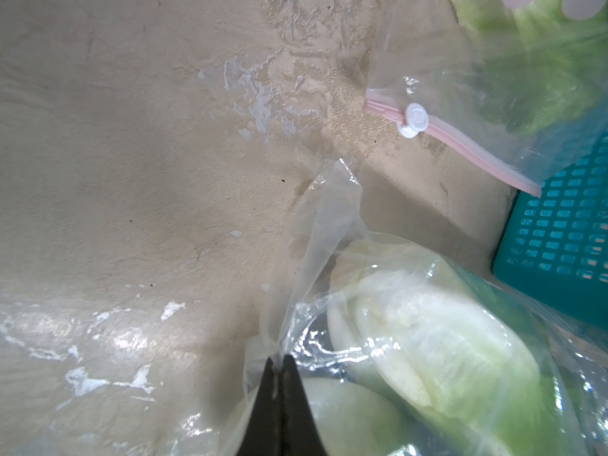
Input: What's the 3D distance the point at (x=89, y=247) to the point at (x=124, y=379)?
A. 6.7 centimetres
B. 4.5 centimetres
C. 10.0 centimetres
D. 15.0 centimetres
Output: A
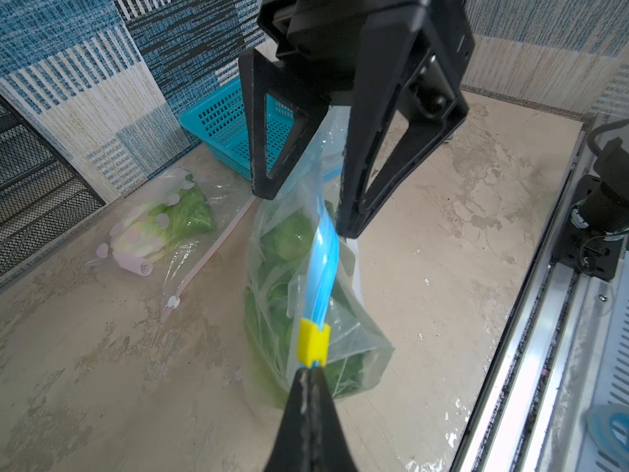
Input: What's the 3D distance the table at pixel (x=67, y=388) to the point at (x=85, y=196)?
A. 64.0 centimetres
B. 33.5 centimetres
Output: B
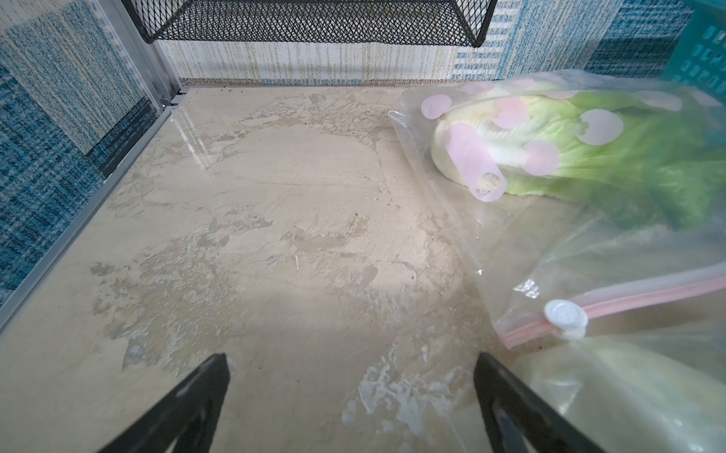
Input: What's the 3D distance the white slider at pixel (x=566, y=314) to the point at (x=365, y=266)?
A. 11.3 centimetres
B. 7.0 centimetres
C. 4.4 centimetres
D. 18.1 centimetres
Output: A
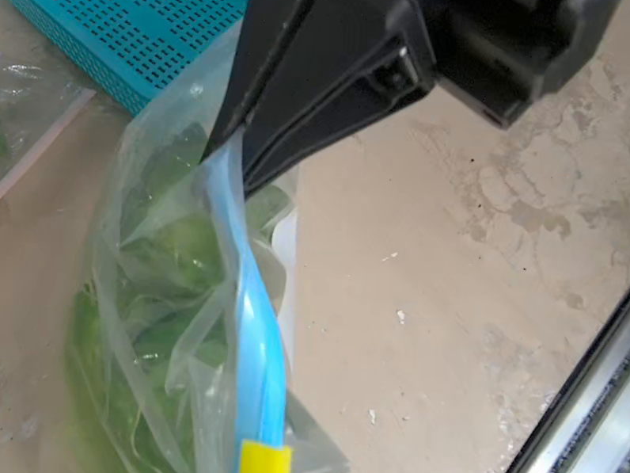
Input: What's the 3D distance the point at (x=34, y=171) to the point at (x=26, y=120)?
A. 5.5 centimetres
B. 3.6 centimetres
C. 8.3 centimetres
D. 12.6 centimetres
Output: A
